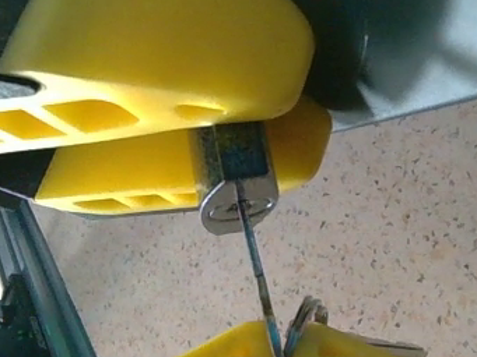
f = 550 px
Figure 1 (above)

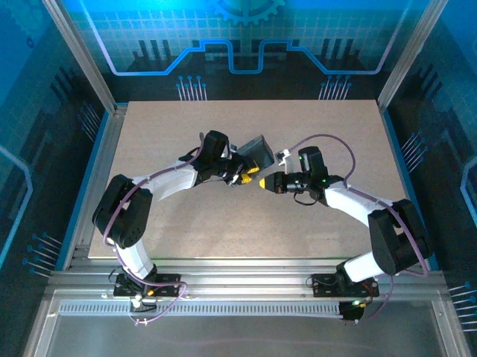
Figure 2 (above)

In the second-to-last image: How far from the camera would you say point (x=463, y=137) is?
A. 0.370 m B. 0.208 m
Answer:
B
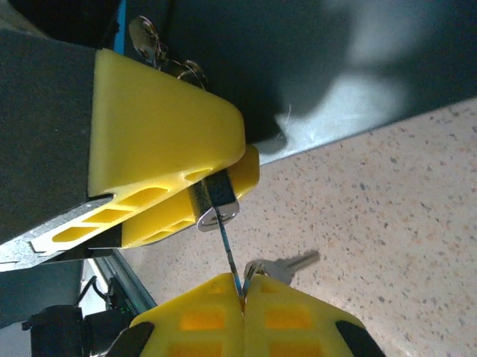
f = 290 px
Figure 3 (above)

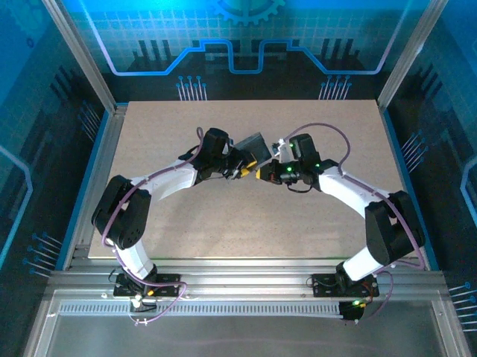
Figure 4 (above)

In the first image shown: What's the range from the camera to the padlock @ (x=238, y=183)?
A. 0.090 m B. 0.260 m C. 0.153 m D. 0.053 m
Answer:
A
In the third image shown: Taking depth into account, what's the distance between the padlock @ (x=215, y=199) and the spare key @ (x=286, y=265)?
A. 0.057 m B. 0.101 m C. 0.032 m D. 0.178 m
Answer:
D
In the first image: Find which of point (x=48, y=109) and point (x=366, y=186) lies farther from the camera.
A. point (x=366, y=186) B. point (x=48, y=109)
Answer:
A
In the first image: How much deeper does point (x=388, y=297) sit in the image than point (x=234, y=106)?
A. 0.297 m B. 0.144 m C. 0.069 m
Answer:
B
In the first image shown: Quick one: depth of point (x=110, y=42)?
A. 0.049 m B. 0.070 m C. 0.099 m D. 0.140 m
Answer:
B
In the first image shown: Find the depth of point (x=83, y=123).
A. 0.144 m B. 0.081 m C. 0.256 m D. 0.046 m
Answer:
B
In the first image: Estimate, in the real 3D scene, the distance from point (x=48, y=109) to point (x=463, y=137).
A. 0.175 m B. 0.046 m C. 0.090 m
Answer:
A
